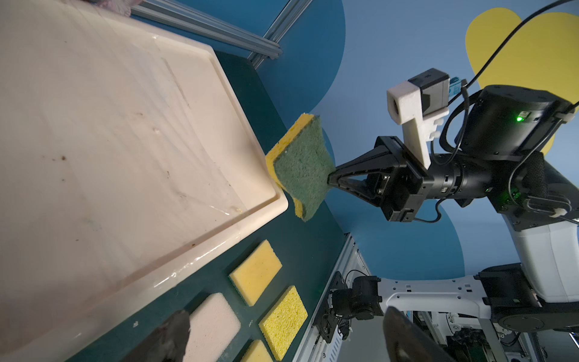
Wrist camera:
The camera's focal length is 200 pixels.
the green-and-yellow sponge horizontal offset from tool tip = right by 1.6 cm
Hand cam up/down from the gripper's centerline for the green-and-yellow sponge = up
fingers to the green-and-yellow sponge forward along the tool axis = 14.2 cm
